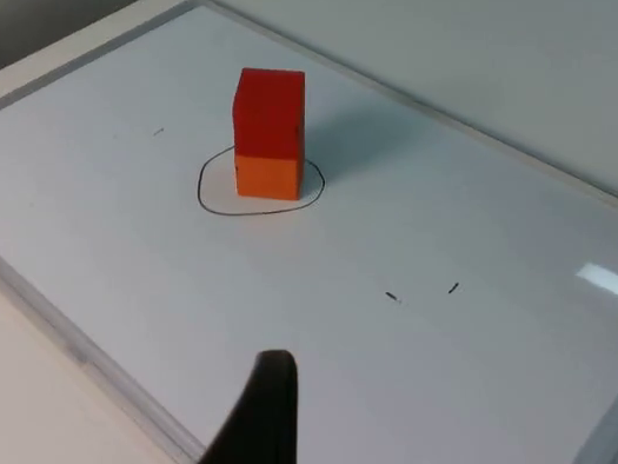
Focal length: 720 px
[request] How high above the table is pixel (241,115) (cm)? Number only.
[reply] 9.6
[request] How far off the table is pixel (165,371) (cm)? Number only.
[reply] 0.0
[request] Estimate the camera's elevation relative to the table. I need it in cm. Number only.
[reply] 42.6
